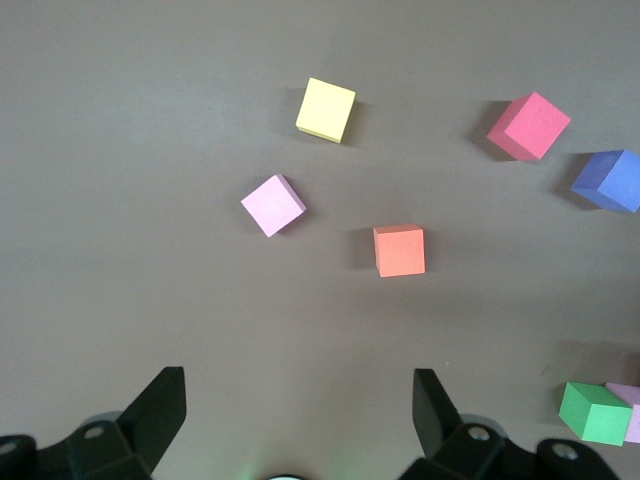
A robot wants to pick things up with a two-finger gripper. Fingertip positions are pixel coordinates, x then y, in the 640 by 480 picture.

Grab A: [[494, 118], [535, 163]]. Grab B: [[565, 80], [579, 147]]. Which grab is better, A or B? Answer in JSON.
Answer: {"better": "A", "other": "misses"}

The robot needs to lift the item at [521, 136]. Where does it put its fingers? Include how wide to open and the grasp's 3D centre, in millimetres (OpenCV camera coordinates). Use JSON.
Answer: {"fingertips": [[517, 95], [530, 161]], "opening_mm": 90, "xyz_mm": [270, -155, 516]}

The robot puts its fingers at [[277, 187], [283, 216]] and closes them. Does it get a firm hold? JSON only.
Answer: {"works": false, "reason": "too_narrow"}

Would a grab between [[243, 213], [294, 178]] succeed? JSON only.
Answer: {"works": true}

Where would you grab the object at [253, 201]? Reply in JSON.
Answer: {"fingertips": [[262, 179], [287, 229]]}

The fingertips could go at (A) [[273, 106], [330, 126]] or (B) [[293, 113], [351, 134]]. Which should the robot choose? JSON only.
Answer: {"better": "B", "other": "finger_hits_object"}

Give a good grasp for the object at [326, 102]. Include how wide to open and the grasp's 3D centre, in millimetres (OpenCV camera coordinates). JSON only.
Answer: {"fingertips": [[297, 103], [354, 122]], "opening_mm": 80, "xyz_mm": [4, -177, 521]}

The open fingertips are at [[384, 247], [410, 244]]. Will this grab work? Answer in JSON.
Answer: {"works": false, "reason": "too_narrow"}

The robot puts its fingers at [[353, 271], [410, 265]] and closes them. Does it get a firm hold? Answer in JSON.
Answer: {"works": false, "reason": "finger_hits_object"}

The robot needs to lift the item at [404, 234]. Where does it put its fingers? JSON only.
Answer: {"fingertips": [[368, 251], [426, 246]]}

